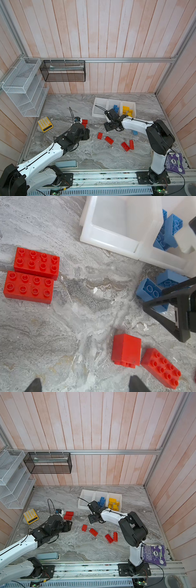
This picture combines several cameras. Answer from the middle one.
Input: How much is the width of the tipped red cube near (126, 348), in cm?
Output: Roughly 4.3 cm.
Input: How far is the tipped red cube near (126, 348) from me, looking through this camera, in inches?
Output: The camera is 8.4 in from the tipped red cube near (126, 348).
